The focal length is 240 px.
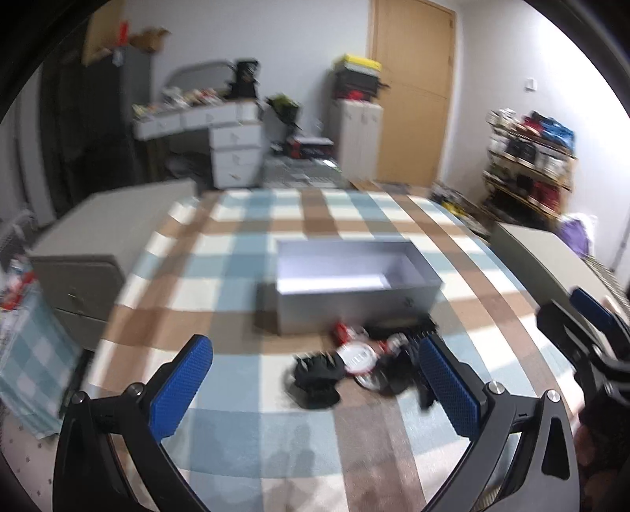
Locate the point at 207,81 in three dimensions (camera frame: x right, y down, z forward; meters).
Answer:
(-0.861, -1.496, 1.355)

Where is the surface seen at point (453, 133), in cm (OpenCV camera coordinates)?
(140.1, -137.5, 188.1)

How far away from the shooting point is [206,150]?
172.3cm

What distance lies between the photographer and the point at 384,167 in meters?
2.12

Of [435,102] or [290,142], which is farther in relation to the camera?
[435,102]

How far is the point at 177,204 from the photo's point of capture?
476mm

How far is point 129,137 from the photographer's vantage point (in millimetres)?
1173

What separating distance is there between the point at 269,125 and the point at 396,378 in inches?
78.92

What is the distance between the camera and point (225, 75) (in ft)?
4.44

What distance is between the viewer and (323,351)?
0.792ft

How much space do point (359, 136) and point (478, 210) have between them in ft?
3.52

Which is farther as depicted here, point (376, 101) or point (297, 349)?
point (376, 101)

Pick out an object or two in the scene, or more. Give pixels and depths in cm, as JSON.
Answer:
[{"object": "silver open-top box", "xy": [356, 299], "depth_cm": 24.0}]

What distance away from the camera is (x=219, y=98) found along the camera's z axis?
1272mm

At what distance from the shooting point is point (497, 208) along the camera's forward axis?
4.229 feet

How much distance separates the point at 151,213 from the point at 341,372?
1.467ft

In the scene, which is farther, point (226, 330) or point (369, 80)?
point (369, 80)

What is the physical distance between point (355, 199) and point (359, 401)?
0.49 metres
